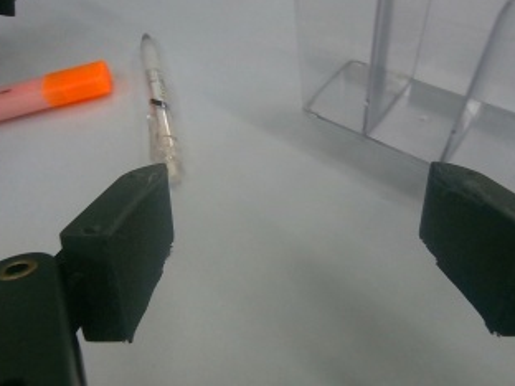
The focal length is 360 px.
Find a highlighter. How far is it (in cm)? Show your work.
Pixel: (81, 83)
Edges: (11, 85), (19, 115)
Apparent size = sqrt((19 - 11)^2 + (115 - 85)^2) = 31 px
True size: about 2.1 cm
Depth = focal length * true size / apparent size = 360 * 2.1 / 31 = 24.4 cm
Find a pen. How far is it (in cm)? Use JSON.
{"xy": [164, 141], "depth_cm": 20.9}
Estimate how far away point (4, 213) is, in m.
0.19
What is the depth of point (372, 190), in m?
0.17
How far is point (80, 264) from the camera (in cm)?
6.7
